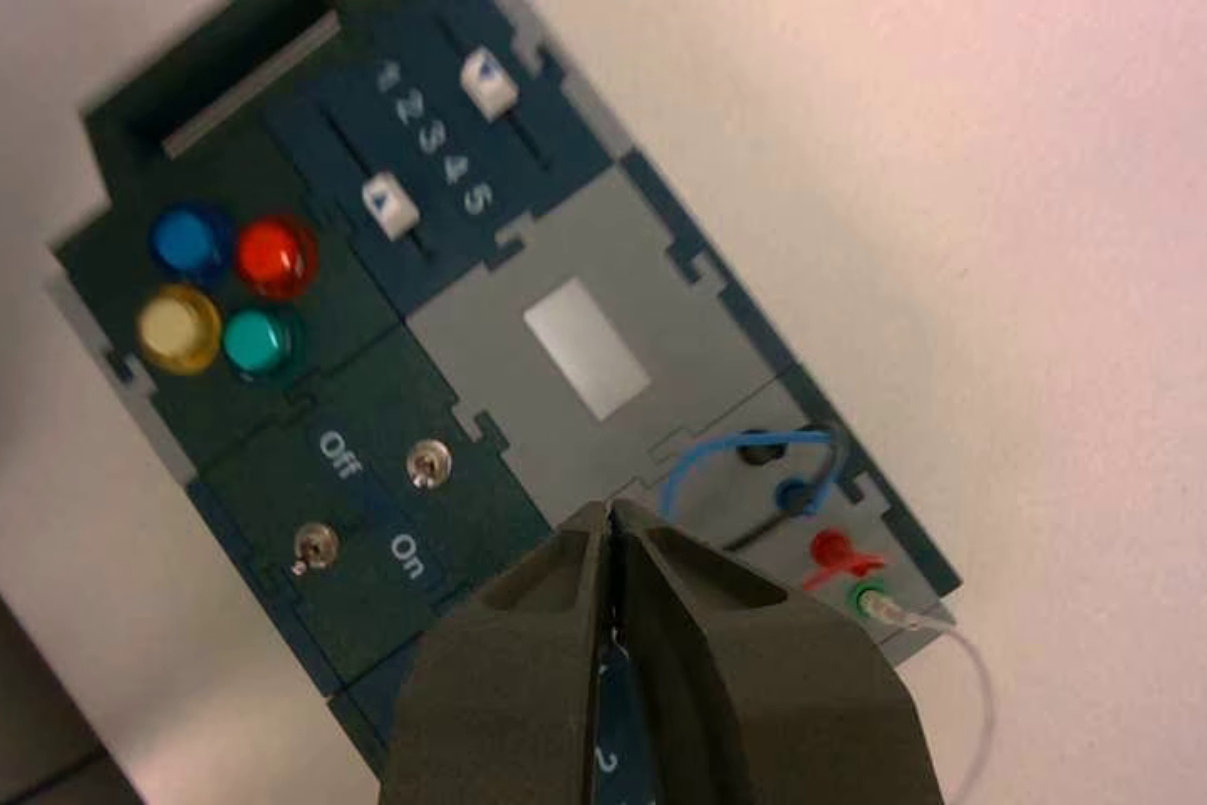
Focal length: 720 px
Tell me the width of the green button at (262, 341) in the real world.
Looks like 2.5 cm.
